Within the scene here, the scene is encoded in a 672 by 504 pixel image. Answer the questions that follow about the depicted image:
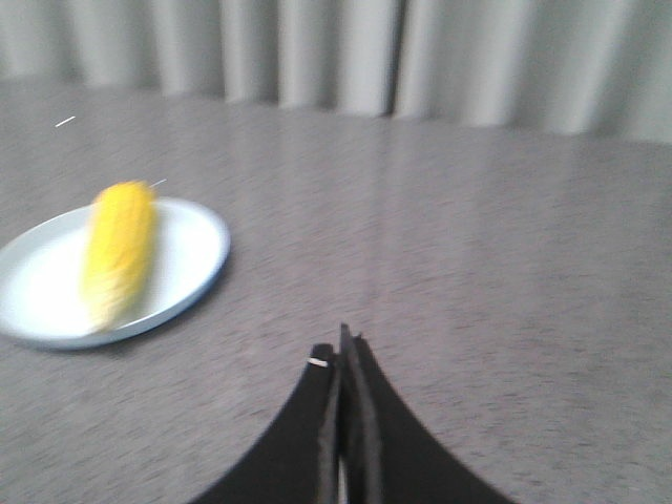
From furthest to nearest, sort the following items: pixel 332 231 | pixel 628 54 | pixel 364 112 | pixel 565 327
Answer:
pixel 364 112, pixel 628 54, pixel 332 231, pixel 565 327

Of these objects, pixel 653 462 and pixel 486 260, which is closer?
pixel 653 462

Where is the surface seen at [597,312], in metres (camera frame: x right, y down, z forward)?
(0.209, 0.057, 0.410)

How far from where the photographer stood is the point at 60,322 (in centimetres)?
38.7

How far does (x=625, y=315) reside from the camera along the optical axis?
1.335 feet

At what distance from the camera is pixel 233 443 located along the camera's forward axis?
1.016ft

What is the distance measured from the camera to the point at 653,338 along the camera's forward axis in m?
0.386

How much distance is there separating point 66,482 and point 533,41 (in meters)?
0.665

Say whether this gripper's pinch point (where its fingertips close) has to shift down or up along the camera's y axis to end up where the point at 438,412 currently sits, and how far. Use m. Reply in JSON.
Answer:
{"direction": "down", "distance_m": 0.077}

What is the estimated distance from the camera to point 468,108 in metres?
0.728

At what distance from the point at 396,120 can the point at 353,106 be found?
0.232 ft

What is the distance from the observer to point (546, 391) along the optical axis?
344 millimetres

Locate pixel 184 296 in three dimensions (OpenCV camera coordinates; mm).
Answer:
(-111, 42, 387)

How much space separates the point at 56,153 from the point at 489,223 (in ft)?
1.690

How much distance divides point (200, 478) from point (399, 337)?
166 millimetres

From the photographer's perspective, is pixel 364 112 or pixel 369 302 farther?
pixel 364 112

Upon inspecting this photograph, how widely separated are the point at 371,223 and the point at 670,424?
287mm

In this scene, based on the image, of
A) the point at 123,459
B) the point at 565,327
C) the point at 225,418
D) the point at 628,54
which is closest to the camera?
the point at 123,459

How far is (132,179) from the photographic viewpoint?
1.921 ft

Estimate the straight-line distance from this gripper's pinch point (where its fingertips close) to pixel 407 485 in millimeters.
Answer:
53

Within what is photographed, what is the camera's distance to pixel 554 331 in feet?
1.284

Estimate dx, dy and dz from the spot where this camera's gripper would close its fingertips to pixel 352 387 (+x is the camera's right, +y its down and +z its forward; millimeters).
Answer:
(0, -6, -26)

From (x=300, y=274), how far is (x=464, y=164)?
0.284 metres

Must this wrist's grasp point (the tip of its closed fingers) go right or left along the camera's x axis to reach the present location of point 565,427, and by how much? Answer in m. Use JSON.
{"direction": "right", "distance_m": 0.140}

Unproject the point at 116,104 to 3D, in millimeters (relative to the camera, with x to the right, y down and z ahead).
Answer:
(-321, -200, 771)

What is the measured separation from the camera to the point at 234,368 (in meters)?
0.358

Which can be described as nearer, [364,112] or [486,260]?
[486,260]
